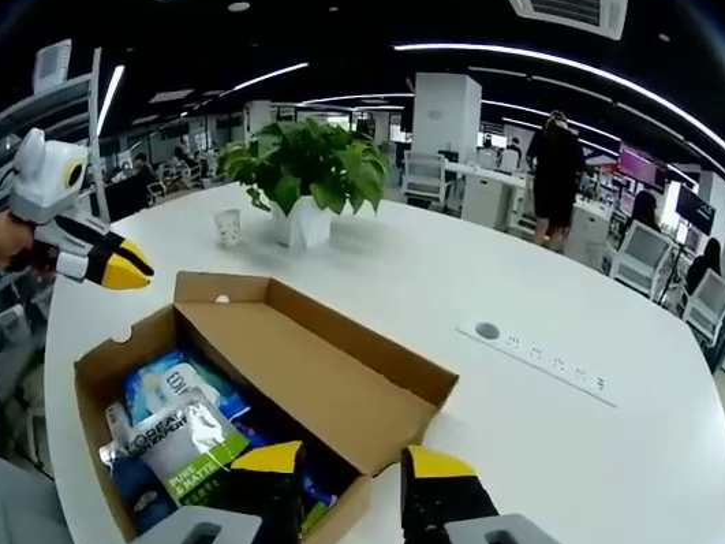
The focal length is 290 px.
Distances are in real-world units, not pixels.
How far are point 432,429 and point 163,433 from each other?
0.258 m

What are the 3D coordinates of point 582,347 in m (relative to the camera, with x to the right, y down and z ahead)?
(0.384, 0.115, 0.382)

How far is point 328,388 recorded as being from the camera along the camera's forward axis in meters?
0.238

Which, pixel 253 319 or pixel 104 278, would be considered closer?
pixel 104 278

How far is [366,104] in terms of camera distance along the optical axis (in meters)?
5.882

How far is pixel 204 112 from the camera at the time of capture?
17.397 ft

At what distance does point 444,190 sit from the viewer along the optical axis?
9.871 ft

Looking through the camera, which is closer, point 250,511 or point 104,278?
point 250,511

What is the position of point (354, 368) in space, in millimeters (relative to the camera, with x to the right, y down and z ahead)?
(-9, 104, 301)

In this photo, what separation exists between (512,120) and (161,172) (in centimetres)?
756.5

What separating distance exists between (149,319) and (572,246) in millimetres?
3128

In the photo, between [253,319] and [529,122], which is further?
[529,122]

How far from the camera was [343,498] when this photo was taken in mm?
126

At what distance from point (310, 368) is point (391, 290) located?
0.271m

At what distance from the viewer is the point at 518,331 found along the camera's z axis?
1.377ft

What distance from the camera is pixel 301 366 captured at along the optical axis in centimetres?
26.2

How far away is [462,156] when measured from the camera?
4868mm

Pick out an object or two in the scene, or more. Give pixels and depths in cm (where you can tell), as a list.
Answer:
- white-and-green soft pouch (176, 444): 15.6 cm
- socket strip (538, 351): 37.4 cm
- small white cup (227, 226): 66.3 cm
- brown cardboard shoe box (94, 369)
- potted plant (306, 164): 53.9 cm
